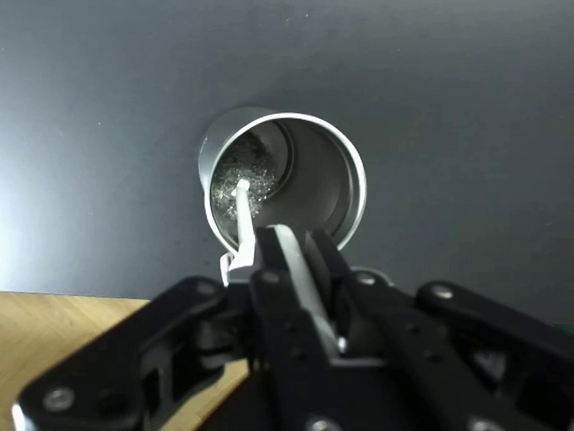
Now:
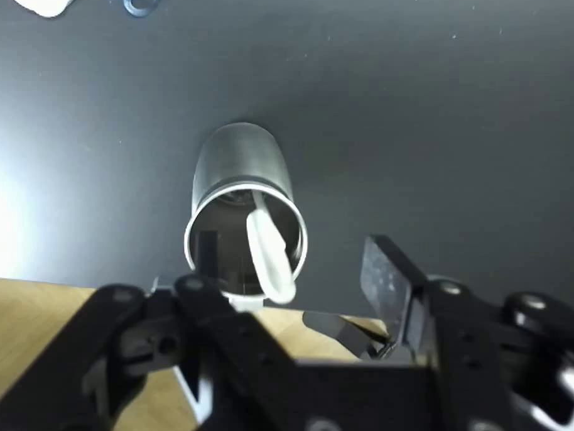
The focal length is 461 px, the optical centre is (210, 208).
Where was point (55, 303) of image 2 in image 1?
[40, 324]
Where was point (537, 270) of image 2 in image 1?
[573, 250]
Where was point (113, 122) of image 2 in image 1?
[92, 104]
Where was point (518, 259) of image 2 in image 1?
[552, 239]
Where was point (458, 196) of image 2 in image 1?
[484, 171]
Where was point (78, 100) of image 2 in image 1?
[49, 79]
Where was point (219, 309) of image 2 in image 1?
on the gripper
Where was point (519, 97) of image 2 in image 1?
[547, 55]
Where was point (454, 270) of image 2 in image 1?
[482, 255]
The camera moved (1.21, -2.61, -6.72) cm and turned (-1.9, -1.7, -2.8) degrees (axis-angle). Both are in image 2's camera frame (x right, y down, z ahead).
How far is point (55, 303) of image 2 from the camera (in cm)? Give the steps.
Same point in image 1: (40, 324)
Lens distortion: small
Without the rotation = (40, 324) rotated by (1.9, 1.7, 2.8) degrees = (52, 299)
Shift in y = 299 - 303 = -4 px, too small to triangulate
Depth by eye ~ 146.7 cm
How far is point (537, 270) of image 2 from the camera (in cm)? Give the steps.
Same point in image 1: (573, 250)
Lens distortion: small
Without the rotation = (573, 250) rotated by (1.9, 1.7, 2.8) degrees = (592, 254)
Shift in x = 592 - 537 = 55 px
Pixels from centre = 592 - 210 = 382 px
Depth = (focal length * move right - pixels from centre * move ahead) / shift = (461 * 1.21 - 382 * (-6.72)) / 55 = (557.81 - (-2567.04)) / 55 = 3124.85 / 55 = 56.8 cm
